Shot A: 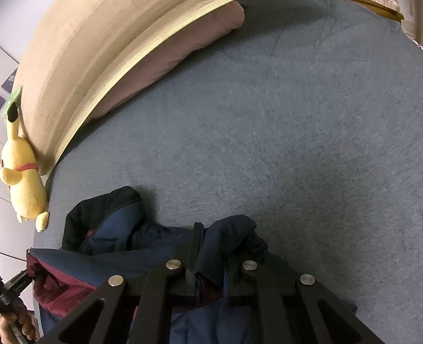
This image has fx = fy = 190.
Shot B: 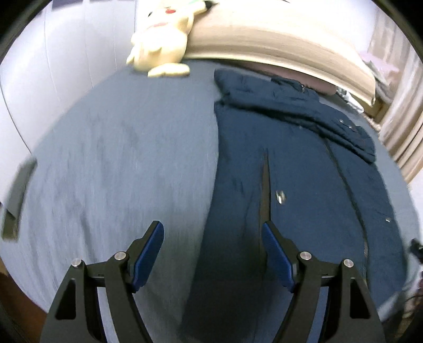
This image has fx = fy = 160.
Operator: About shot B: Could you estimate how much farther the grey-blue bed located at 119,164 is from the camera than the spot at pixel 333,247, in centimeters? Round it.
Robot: 5
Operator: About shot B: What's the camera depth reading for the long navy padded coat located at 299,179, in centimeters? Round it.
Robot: 19
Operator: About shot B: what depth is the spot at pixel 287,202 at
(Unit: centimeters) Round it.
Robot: 17
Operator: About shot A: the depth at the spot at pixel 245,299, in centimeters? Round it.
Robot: 7
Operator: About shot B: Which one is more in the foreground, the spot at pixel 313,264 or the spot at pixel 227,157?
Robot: spot at pixel 313,264
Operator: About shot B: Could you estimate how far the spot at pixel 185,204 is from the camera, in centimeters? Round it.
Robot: 17
